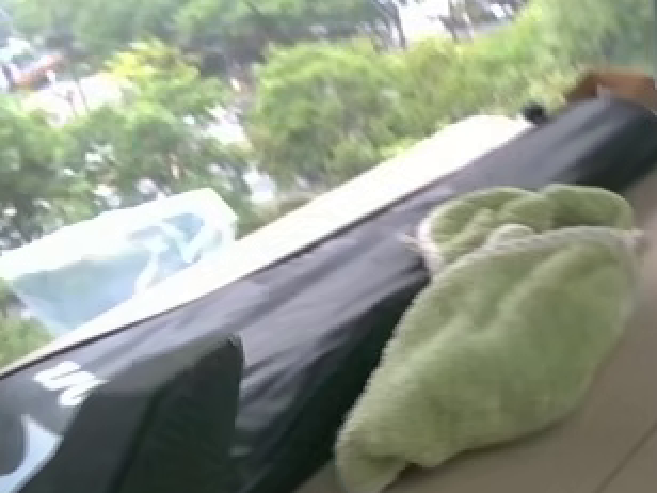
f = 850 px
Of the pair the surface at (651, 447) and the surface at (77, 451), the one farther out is the surface at (651, 447).
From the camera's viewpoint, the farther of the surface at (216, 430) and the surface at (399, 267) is the surface at (399, 267).
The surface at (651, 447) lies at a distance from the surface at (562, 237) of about 13.0 cm.
